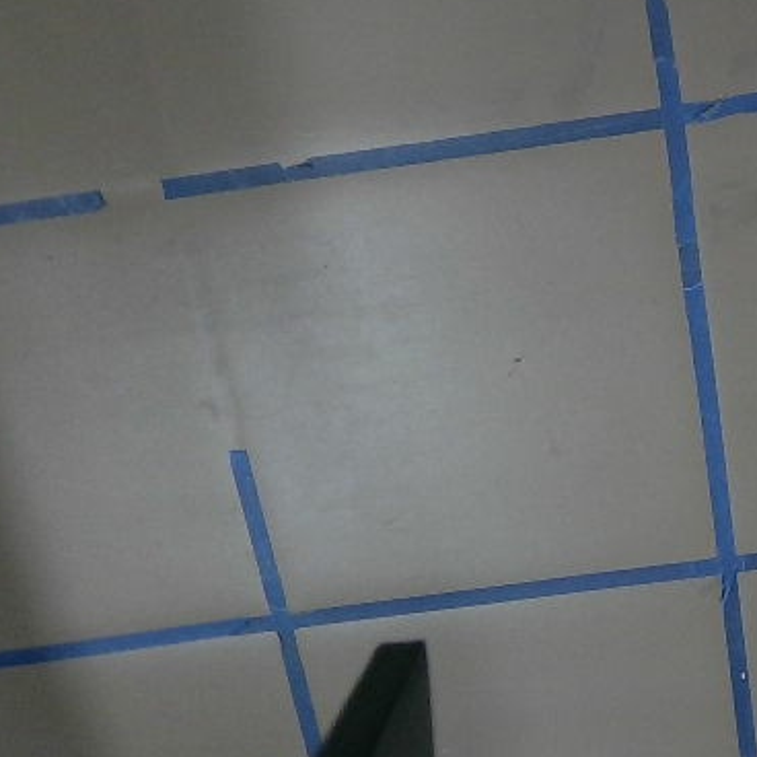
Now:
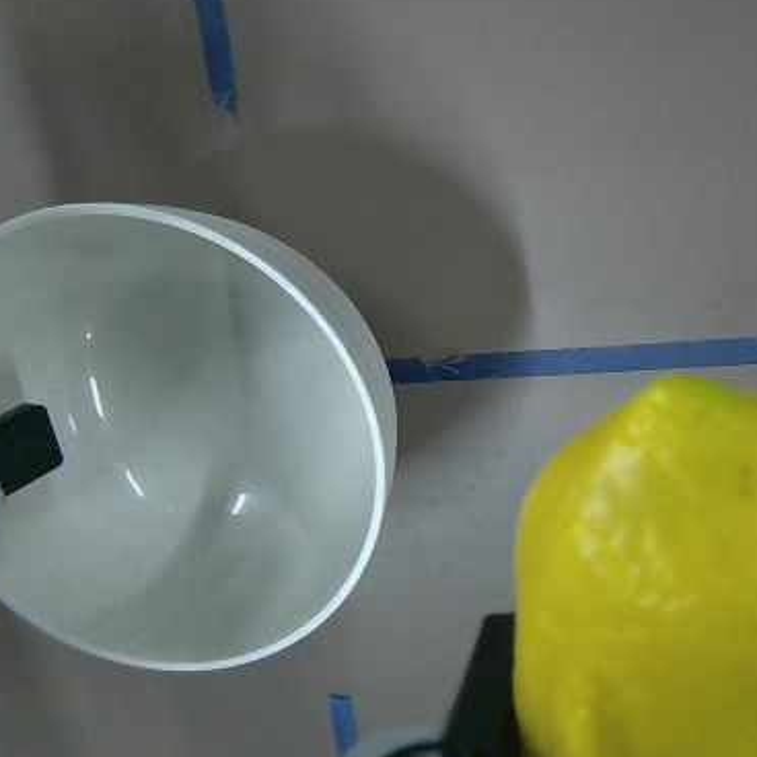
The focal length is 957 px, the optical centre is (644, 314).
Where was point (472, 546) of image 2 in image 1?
[331, 313]
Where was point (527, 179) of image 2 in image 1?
[346, 16]
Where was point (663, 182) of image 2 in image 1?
[445, 11]
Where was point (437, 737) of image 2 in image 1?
on the gripper
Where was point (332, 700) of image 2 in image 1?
[233, 455]
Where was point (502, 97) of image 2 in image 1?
out of view
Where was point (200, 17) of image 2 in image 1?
out of view
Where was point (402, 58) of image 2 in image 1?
out of view
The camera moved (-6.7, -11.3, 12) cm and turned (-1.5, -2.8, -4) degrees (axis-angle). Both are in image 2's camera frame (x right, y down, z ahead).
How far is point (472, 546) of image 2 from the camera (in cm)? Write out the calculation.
Match in image 1: (331, 313)
Lens distortion: small
With the camera's turn undone = (331, 313) rotated by (1.5, 2.8, 4) degrees = (383, 268)
Parallax in y = 268 - 546 = -278 px
Pixels from centre = 268 - 314 = -46 px
Depth = (focal length · move down - pixels from centre · move ahead) / parallax = (957 · (-11.3) - (-46) · 12) / (-278) = (-10814.1 - (-552)) / (-278) = -10262.1 / (-278) = 36.9 cm
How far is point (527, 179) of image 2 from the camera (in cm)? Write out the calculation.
Match in image 1: (346, 16)
Lens distortion: small
With the camera's turn undone = (346, 16) rotated by (1.5, 2.8, 4) degrees = (416, -26)
Parallax in y = -26 - 179 = -205 px
Pixels from centre = -26 - 314 = -340 px
Depth = (focal length · move down - pixels from centre · move ahead) / parallax = (957 · (-11.3) - (-340) · 12) / (-205) = (-10814.1 - (-4080)) / (-205) = -6734.1 / (-205) = 32.8 cm
